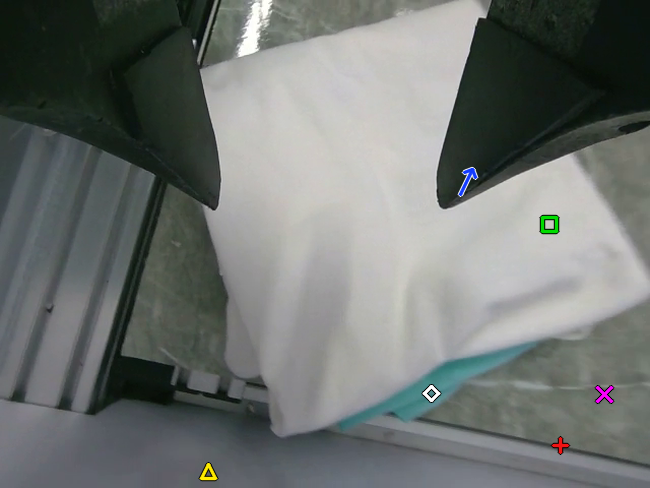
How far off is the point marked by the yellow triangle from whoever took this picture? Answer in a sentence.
The z-distance from the camera to the point marked by the yellow triangle is 21.6 cm.
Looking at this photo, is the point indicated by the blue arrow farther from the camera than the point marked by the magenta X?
No
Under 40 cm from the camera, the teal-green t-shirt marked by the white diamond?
Yes
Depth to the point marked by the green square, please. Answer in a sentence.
The z-distance from the camera to the point marked by the green square is 25.1 cm.
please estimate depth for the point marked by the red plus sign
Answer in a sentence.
The depth at the point marked by the red plus sign is 29.8 cm.
